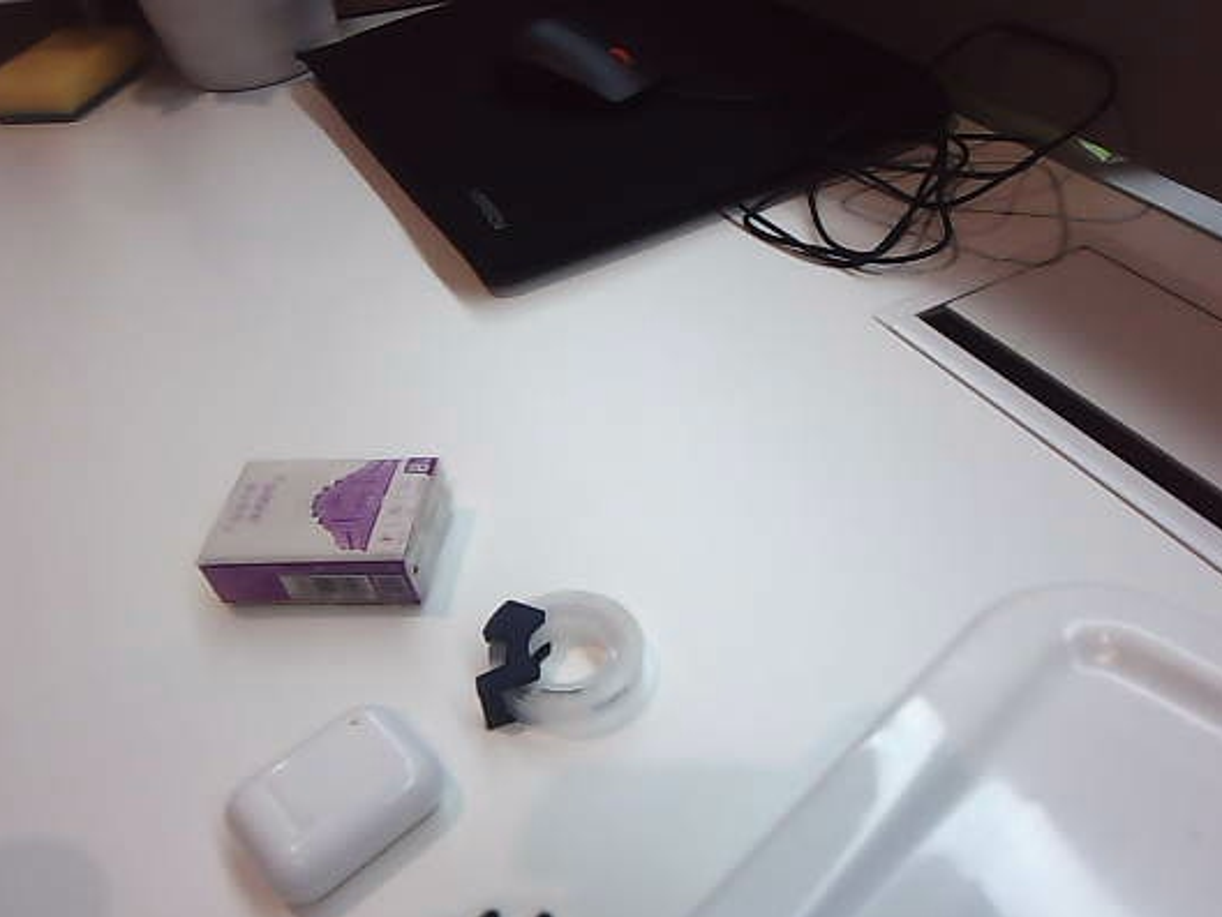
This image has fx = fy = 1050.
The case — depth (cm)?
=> Approximately 29.3 cm
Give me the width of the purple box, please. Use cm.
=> Approximately 5.5 cm
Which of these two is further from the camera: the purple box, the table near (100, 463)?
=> The table
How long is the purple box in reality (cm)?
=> Approximately 8.1 cm
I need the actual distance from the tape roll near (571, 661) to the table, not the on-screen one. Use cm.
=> Approximately 25.3 cm
